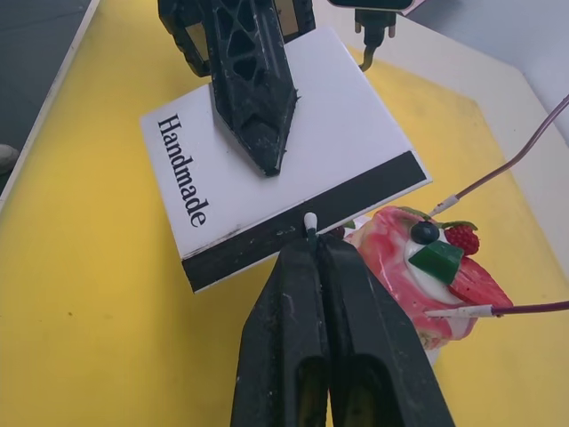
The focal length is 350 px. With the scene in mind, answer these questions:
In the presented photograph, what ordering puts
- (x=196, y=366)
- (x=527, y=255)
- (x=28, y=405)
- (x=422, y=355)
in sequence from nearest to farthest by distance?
(x=422, y=355) < (x=28, y=405) < (x=196, y=366) < (x=527, y=255)

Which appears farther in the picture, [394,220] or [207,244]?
[394,220]

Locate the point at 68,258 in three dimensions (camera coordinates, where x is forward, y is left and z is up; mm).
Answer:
(188, 118, -26)

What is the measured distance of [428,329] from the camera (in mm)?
182

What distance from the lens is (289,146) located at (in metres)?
0.122

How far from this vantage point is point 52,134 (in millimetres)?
225

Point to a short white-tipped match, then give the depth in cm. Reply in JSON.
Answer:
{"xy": [310, 221], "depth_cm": 10.9}

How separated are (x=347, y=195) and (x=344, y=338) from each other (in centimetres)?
5.9

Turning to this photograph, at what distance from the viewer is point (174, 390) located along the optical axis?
17.5cm

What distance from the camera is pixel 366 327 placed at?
0.063m

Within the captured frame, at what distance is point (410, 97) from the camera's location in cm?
45.1

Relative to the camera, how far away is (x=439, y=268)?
17.9 cm

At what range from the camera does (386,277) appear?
18.5 cm

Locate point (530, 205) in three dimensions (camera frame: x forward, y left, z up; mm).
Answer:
(458, -329, 6)

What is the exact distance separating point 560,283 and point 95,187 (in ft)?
1.508

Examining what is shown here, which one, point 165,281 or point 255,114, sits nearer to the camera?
point 255,114

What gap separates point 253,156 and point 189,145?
0.030 m

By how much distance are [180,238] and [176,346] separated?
9.4 centimetres
